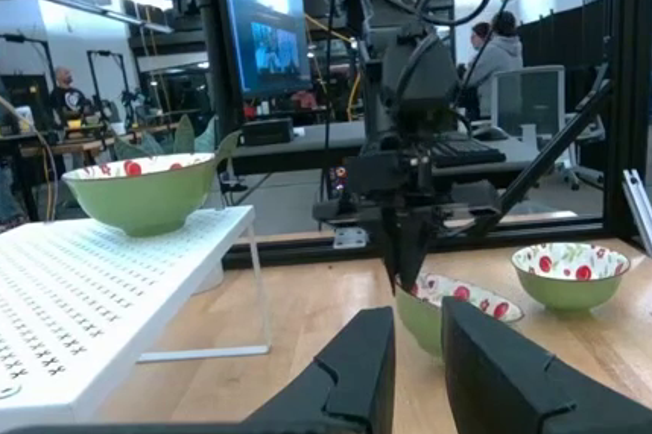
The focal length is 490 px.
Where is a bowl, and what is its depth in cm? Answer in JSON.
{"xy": [588, 263], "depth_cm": 55.5}
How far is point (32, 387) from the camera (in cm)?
18.7
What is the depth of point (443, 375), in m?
0.43
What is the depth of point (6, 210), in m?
3.56
